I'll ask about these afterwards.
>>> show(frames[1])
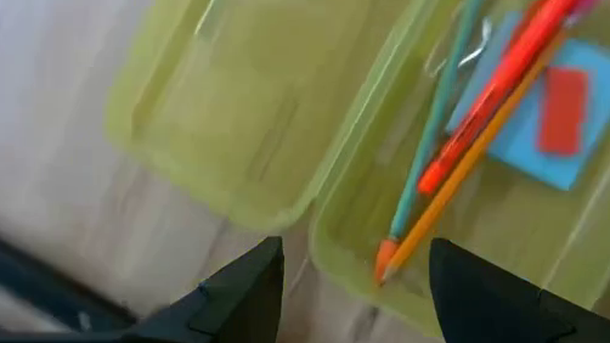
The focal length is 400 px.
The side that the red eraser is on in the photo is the right.
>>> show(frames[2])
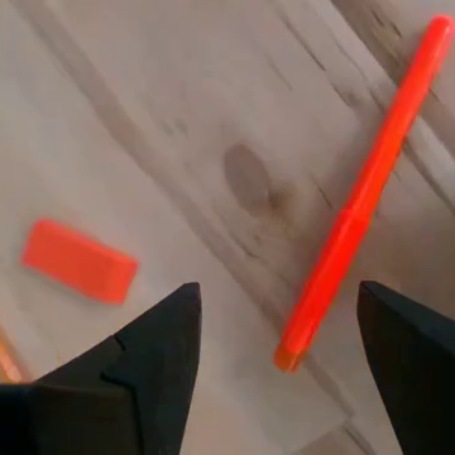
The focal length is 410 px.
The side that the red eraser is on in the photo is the left.
